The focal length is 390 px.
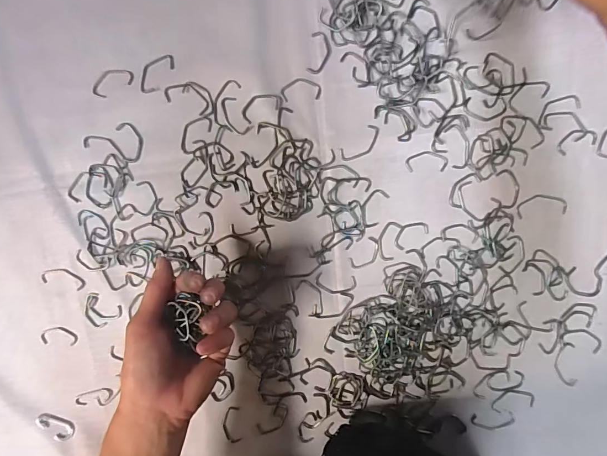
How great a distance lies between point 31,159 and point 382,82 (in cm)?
32.1

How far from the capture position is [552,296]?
363mm

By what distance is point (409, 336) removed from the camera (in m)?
0.362

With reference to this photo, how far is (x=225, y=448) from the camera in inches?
14.69

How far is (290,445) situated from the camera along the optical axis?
14.67 inches

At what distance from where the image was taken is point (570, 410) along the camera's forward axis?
0.367m

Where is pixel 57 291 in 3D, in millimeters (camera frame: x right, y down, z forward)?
(-239, 62, 363)

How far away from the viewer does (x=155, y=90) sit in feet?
1.113

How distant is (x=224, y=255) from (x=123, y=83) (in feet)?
0.573

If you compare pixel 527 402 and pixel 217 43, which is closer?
pixel 217 43

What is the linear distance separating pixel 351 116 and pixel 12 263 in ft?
1.119

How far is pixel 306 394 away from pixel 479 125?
0.295 metres

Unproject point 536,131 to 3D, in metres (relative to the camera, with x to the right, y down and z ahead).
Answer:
(0.203, -0.083, 0.350)

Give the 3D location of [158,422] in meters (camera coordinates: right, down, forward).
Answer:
(-0.102, 0.137, 0.261)

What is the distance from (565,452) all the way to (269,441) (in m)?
0.282

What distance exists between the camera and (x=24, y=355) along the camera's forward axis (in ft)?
1.178

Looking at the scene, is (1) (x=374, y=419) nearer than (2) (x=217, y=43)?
No

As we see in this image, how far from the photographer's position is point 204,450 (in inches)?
14.58

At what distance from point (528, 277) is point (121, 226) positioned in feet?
1.244

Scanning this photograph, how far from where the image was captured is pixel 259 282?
35.9 centimetres
